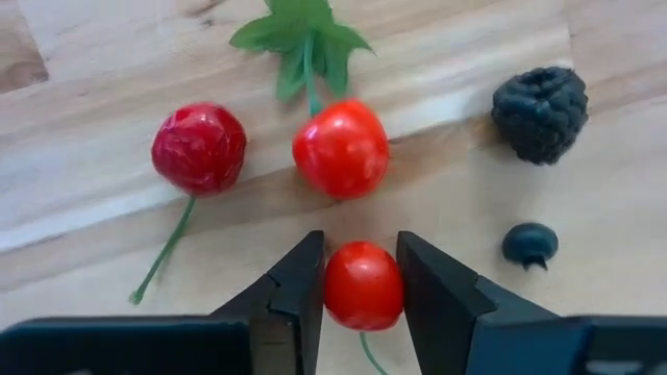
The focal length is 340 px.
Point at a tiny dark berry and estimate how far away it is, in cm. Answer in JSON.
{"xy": [529, 243], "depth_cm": 10.3}
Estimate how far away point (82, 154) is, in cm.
10.2
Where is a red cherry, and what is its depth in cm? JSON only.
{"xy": [363, 285], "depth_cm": 9.1}
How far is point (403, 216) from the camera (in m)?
0.111
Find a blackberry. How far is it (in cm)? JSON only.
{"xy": [538, 113], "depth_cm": 8.6}
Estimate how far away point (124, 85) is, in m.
0.099
